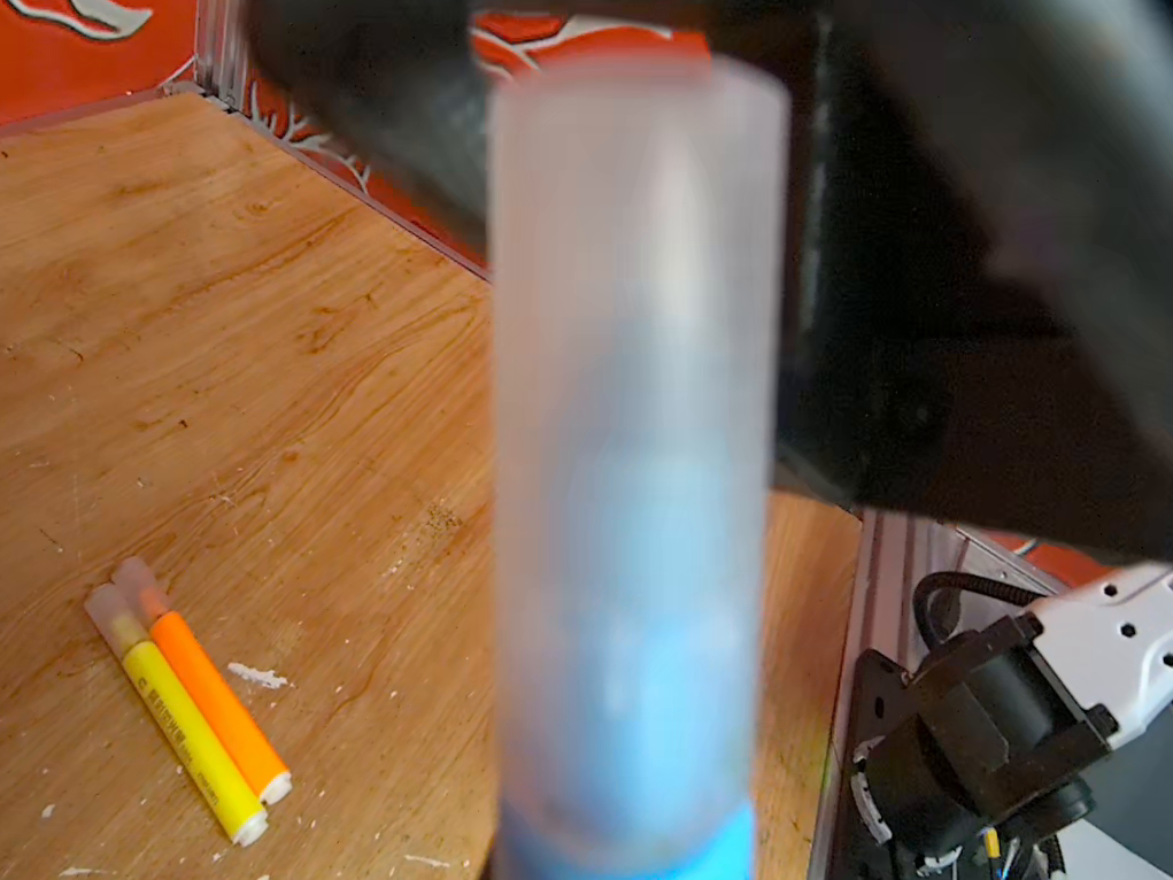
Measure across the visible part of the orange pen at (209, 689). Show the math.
True size ≈ 13.4 cm
Opposite edges: (124, 562), (281, 797)
Apparent size = √((281 - 124)² + (797 - 562)²) = 283 px
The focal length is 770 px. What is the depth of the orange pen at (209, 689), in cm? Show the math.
Depth = focal length · true size / apparent size = 770 · 13.4 / 283 = 36.5 cm
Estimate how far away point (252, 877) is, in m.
0.322
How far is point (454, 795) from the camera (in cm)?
37.6
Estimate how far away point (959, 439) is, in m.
0.088
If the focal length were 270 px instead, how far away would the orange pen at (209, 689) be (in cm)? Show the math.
Depth = focal length · true size / apparent size = 270 · 13.4 / 283 = 12.8 cm
